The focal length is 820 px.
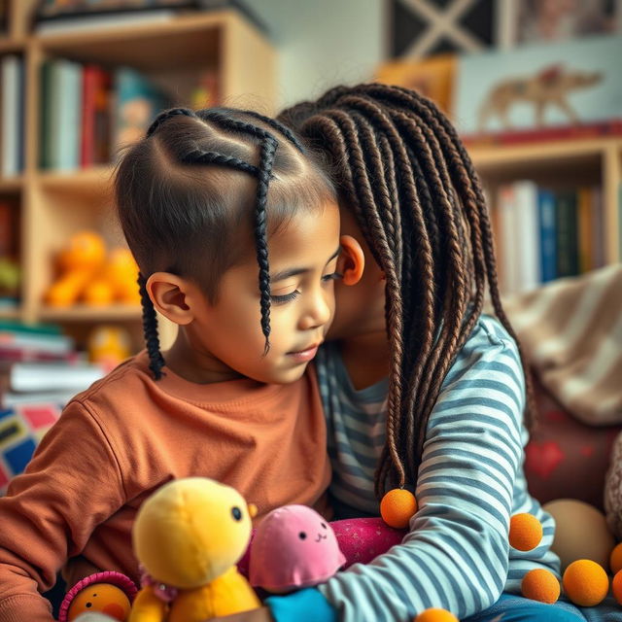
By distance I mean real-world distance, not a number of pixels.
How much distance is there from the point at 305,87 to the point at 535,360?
1.43 m

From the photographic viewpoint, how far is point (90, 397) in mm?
839

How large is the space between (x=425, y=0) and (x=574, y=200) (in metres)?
0.75

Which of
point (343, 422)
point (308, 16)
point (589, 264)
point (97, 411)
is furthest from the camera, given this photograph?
point (308, 16)

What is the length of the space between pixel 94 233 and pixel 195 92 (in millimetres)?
614

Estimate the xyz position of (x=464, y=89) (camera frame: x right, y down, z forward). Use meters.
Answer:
(0.39, -0.57, 2.12)

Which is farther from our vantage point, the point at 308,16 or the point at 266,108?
the point at 308,16

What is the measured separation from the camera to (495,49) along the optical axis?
2252mm

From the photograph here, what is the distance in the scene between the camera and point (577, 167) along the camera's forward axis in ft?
7.07

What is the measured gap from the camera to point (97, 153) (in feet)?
7.96

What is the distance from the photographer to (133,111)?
242cm

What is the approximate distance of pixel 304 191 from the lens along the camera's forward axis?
83cm

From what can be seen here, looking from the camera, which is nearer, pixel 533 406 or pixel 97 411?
pixel 97 411

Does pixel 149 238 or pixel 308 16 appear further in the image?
pixel 308 16

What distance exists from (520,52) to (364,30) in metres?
0.49

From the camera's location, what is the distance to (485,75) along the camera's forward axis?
83.3 inches

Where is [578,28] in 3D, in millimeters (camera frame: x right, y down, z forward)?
(711, -750, 2180)

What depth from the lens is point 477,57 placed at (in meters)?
2.14

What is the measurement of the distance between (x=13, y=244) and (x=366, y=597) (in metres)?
2.26

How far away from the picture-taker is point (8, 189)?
2.50 m

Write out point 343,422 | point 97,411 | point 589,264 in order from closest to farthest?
point 97,411, point 343,422, point 589,264

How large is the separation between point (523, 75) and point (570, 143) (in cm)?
23

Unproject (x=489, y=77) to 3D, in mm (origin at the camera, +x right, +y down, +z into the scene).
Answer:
(459, -601, 2111)
